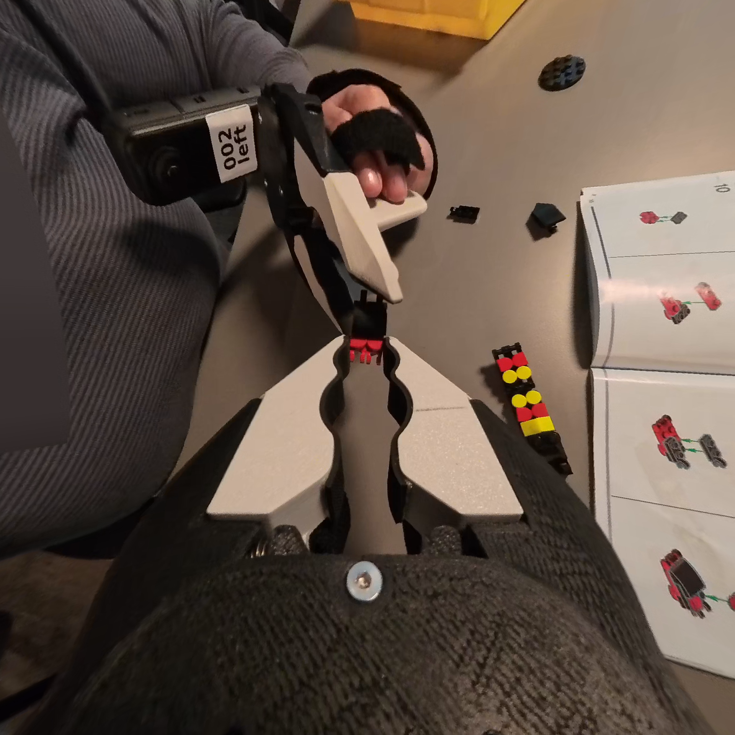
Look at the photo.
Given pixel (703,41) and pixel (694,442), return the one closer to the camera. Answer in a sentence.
Between pixel (703,41) and pixel (694,442), the one more in the foreground is pixel (694,442).

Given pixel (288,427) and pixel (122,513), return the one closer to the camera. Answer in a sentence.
Between pixel (288,427) and pixel (122,513), the one more in the foreground is pixel (288,427).

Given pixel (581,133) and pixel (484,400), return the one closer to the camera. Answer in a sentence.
Between pixel (581,133) and pixel (484,400), the one more in the foreground is pixel (484,400).

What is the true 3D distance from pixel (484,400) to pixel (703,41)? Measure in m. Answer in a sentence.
A string stretched from pixel (484,400) to pixel (703,41) would measure 0.312 meters.

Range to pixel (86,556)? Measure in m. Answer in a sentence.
The camera is separated from pixel (86,556) by 0.358 meters.

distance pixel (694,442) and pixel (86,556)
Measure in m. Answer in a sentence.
The vector from pixel (694,442) to pixel (86,556) has a length of 0.562 meters.

